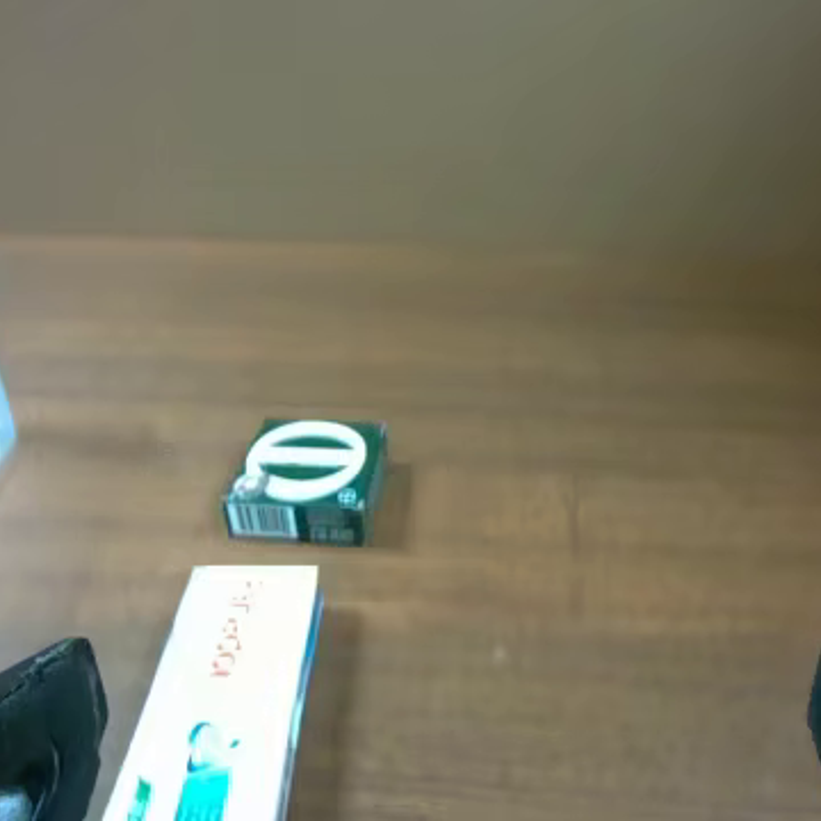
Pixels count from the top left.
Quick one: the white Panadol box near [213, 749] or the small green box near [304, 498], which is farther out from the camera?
It would be the small green box.
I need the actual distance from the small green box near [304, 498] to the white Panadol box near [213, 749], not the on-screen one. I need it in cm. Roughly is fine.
~12 centimetres
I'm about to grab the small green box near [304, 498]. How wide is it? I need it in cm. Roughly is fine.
About 7 centimetres across.
